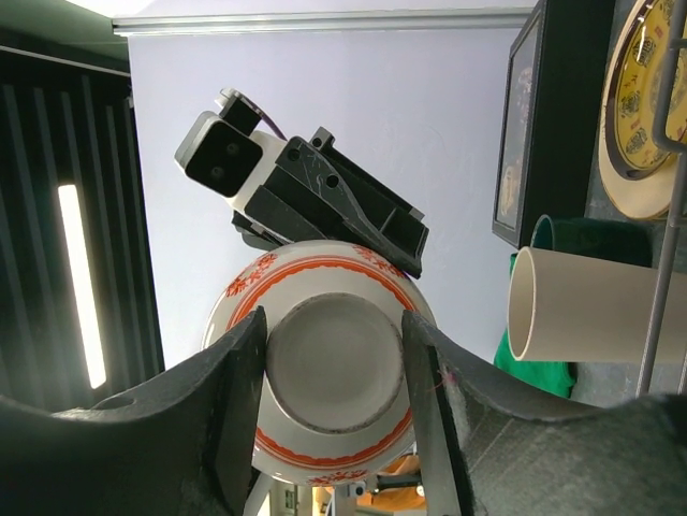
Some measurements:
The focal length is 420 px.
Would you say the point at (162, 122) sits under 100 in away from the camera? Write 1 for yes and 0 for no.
1

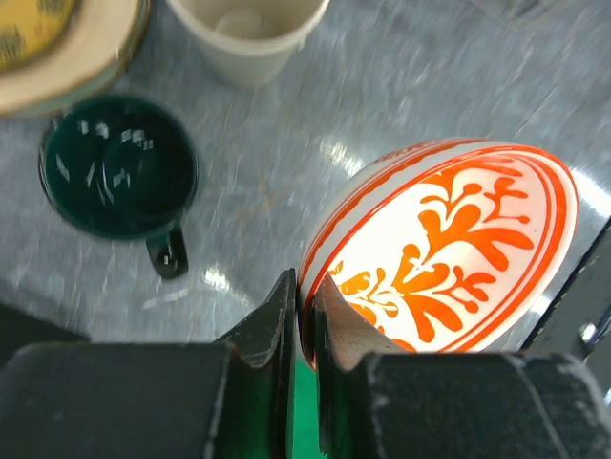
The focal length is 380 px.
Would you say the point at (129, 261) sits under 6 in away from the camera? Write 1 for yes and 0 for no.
0

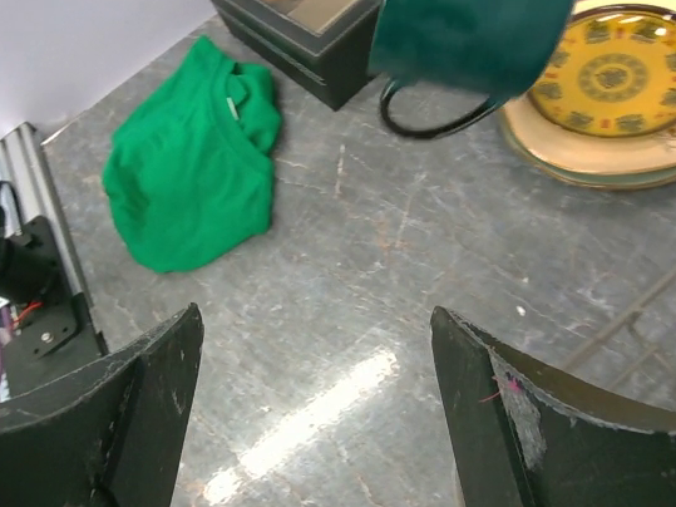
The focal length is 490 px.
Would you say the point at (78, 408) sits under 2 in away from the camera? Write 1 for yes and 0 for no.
0

